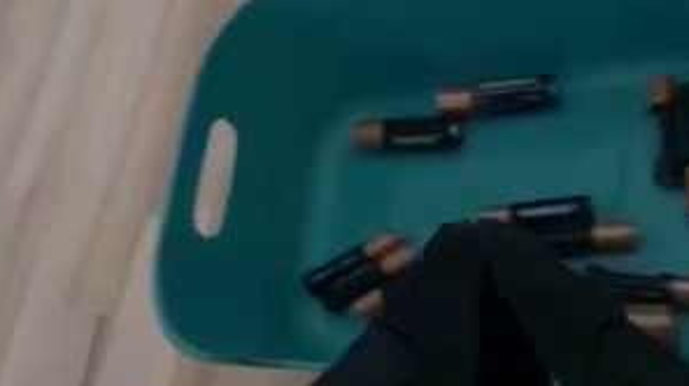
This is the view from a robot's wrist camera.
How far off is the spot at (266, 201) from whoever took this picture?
around 31.7 centimeters
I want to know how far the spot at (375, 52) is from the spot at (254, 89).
around 5.3 centimeters
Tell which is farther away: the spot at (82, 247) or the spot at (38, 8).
the spot at (38, 8)
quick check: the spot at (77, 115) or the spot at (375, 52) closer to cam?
the spot at (375, 52)
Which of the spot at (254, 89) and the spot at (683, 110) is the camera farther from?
the spot at (254, 89)
